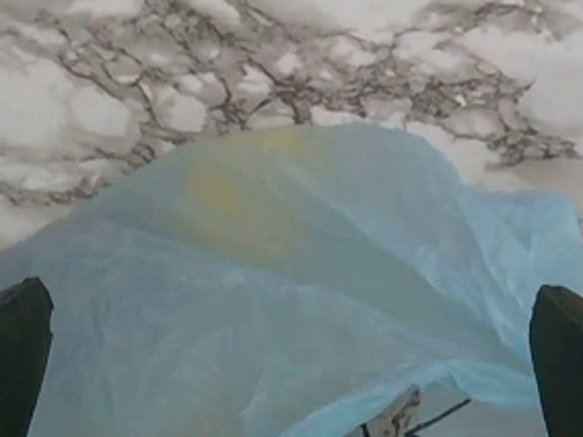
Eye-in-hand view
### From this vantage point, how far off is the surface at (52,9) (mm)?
428 millimetres.

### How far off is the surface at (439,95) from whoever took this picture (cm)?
Approximately 49.1 centimetres.

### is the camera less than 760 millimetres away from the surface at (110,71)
yes

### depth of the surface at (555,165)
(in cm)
The camera is 50.8 centimetres from the surface at (555,165).

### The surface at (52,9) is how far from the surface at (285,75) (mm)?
Best guess: 130 millimetres.

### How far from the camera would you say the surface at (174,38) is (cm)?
Around 44.6 centimetres.

